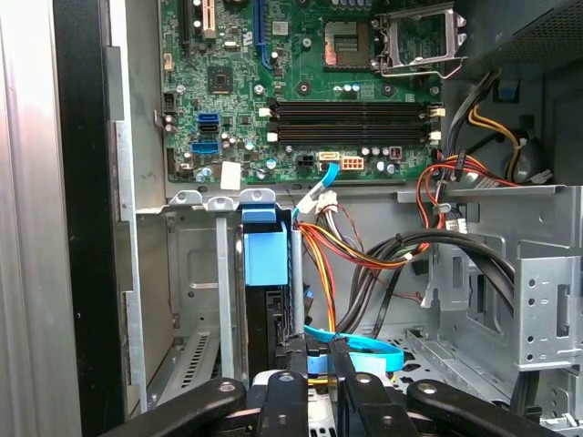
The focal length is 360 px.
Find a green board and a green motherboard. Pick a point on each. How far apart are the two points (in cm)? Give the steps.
Green board: at (290, 23), depth ≈ 30.8 cm
Green motherboard: at (238, 84), depth ≈ 30.7 cm
Difference across the image ≈ 7.0 cm
Depth difference = 30.8 - 30.7 = 0.1 cm
Distance = √(difference across the image² + depth difference²) = √(7.0² + 0.1²) = 7.0 cm
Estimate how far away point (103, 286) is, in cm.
15.6
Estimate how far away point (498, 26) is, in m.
0.257
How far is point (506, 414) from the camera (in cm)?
9.5
